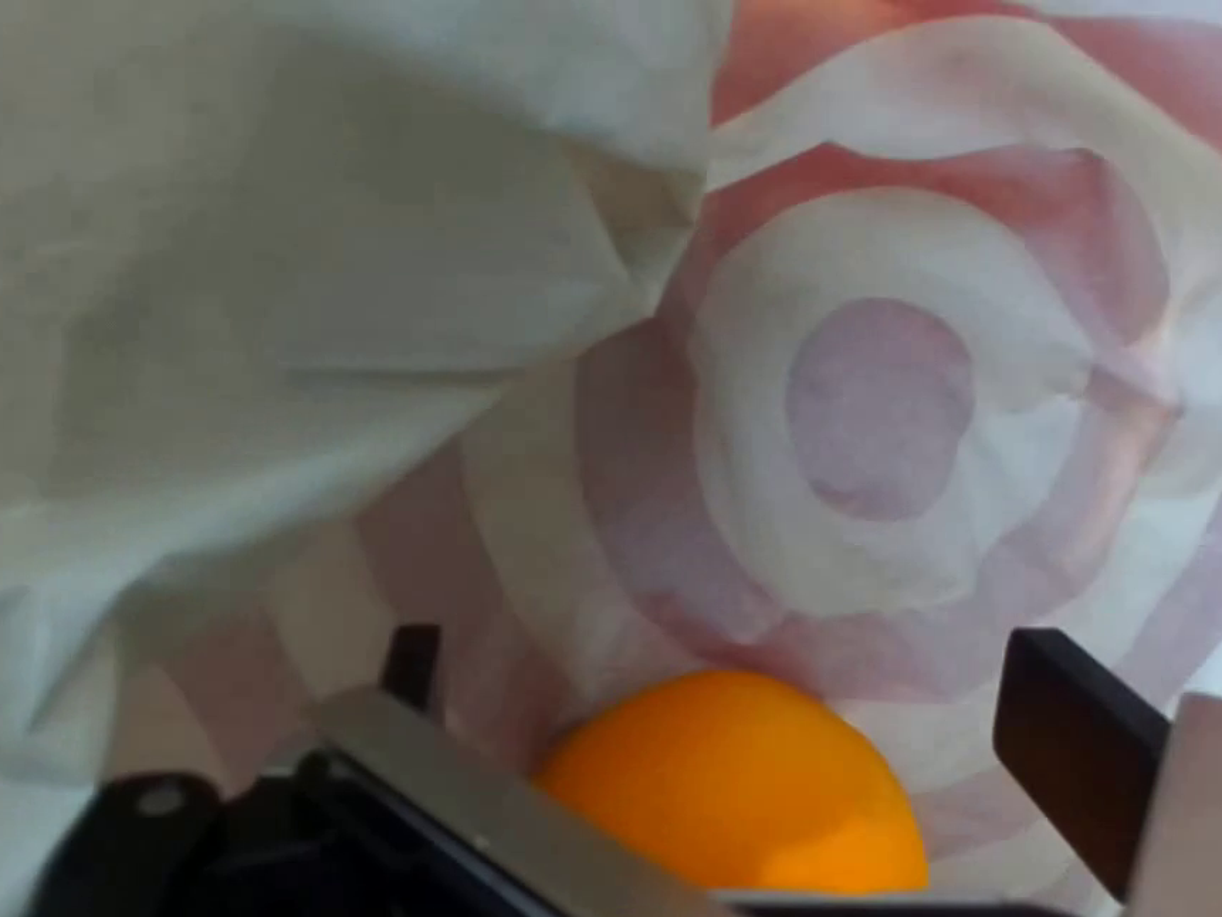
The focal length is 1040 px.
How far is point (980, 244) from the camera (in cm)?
19.3
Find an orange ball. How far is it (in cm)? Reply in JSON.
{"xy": [738, 782], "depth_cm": 18.9}
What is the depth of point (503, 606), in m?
0.203
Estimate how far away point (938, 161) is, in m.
0.186
